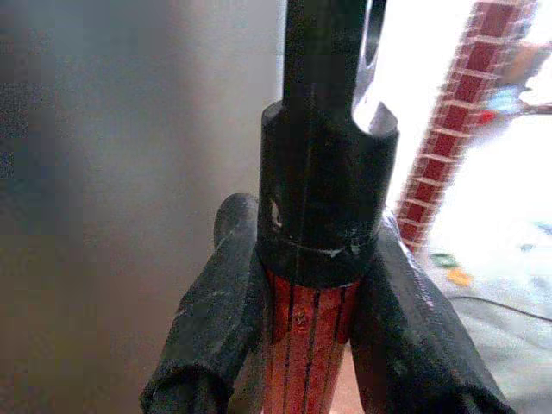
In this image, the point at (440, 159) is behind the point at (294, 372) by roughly 54 centimeters.
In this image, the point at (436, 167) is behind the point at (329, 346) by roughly 56 centimeters.
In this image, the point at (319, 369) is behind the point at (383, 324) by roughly 2 centimeters.
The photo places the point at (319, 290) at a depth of 7 centimeters.
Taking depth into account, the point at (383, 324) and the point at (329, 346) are 2 centimeters apart.
